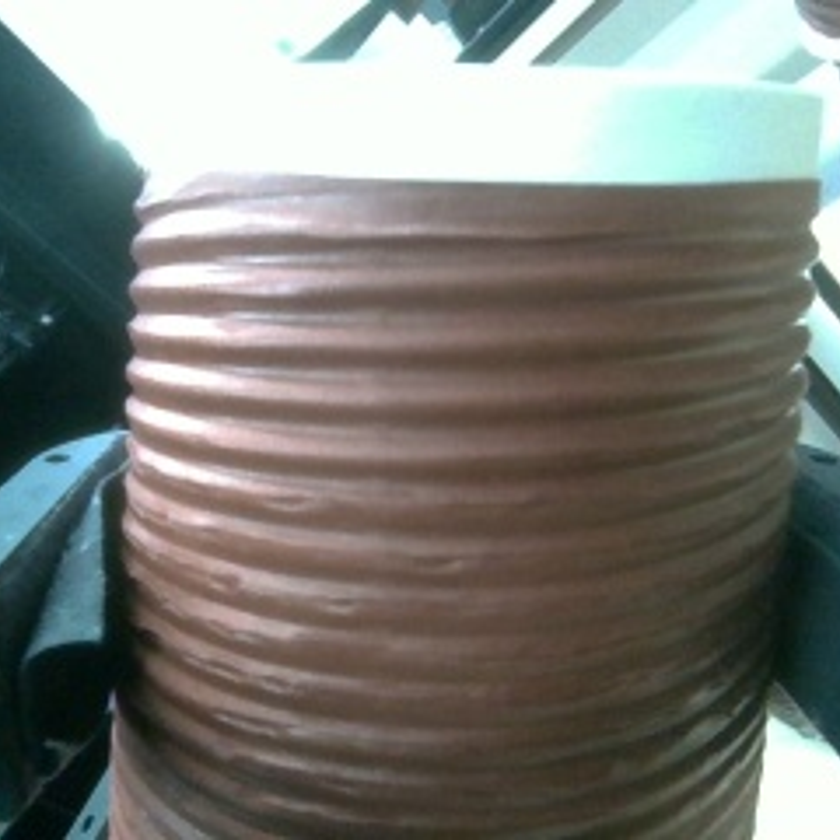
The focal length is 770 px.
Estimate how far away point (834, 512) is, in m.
0.078
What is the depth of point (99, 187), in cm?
139.7
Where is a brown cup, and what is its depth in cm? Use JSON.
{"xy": [460, 488], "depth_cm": 5.9}
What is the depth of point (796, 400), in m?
0.073
